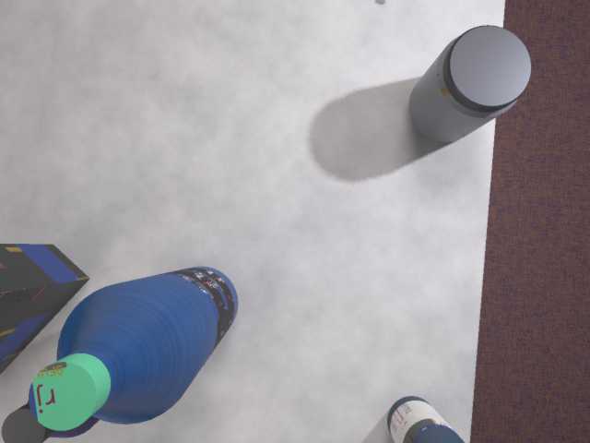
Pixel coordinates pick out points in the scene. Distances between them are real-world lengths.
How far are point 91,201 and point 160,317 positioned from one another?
0.308 metres

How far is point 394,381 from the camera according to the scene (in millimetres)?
500

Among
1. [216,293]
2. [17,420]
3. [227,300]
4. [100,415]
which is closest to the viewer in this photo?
[100,415]

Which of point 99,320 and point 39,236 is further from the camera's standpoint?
point 39,236

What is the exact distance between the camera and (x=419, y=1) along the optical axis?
529 millimetres

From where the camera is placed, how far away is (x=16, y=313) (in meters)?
0.397

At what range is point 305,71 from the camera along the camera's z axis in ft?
1.707

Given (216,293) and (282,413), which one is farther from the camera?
(282,413)

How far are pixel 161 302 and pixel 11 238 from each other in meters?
0.346

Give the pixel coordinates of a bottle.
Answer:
[134, 348]

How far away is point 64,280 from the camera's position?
444 mm

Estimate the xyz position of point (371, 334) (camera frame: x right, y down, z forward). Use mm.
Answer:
(91, 133, 503)

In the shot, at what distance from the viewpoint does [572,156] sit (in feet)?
4.571

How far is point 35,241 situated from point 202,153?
22.0cm

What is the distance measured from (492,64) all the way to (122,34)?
420 millimetres

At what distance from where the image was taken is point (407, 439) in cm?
42.2

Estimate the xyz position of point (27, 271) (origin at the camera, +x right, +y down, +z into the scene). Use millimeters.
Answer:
(-252, 47, 401)

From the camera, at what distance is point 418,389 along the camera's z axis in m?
0.500
